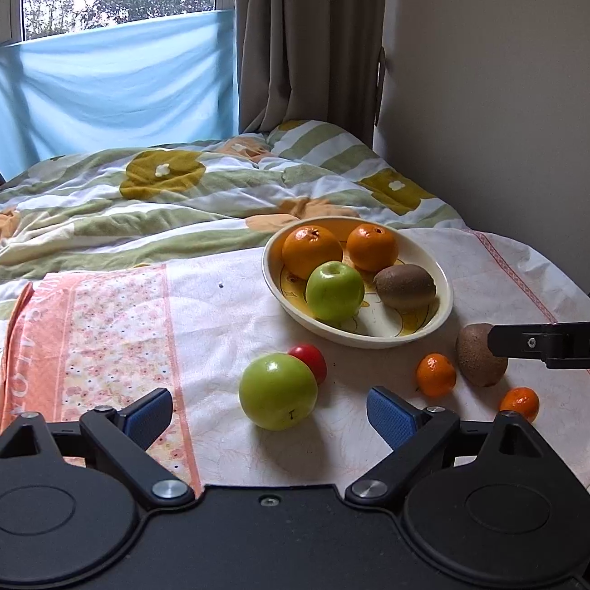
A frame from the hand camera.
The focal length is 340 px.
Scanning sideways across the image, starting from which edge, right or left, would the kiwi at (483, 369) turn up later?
left
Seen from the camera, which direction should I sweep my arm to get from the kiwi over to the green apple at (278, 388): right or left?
left
